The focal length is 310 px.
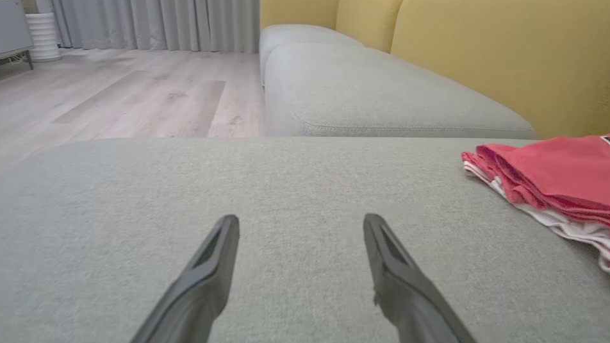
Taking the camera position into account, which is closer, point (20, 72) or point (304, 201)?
point (304, 201)

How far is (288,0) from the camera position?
8.443 ft

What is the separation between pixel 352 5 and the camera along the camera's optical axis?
221.1cm

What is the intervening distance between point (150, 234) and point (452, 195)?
0.255 m

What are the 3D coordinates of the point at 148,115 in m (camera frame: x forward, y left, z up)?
(1.550, 0.768, 0.274)

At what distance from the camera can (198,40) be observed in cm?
339.5

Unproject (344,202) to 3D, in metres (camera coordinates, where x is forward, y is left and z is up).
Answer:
(0.267, -0.034, -0.026)

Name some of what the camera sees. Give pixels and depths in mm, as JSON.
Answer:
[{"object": "yellow backrest", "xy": [532, 53], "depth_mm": 758}]

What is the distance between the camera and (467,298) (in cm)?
18.5

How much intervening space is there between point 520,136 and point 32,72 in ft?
9.676

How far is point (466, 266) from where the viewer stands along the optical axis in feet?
0.679

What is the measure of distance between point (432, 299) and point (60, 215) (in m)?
0.282

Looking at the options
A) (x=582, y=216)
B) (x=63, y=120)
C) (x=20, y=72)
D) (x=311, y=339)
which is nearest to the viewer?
(x=311, y=339)

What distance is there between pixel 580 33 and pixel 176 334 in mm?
886

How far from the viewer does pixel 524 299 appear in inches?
7.31

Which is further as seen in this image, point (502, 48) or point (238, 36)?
point (238, 36)

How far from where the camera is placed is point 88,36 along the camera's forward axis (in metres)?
3.202

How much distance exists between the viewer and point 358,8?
2.062 meters
